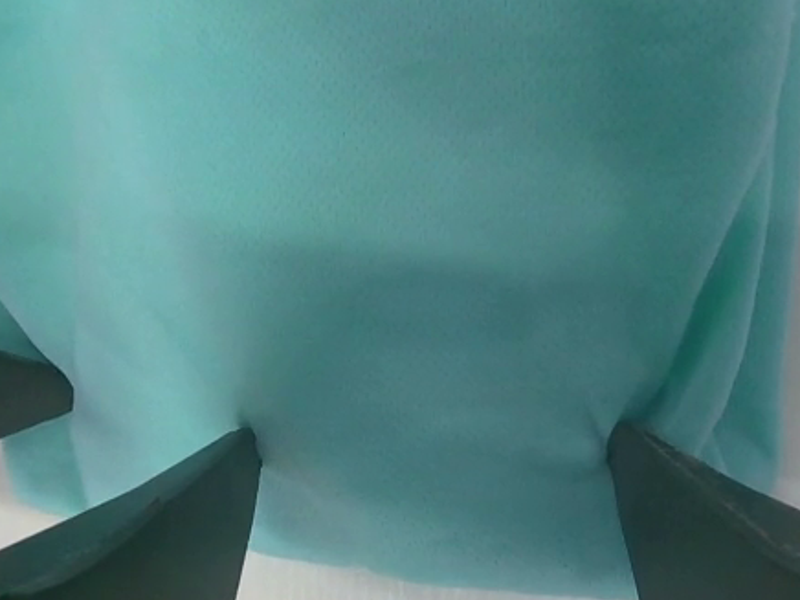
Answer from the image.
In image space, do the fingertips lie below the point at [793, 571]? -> no
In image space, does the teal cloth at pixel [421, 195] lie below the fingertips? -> no
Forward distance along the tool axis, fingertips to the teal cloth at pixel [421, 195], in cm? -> roughly 3.8 centimeters
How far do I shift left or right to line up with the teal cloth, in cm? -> 0.2 centimeters left
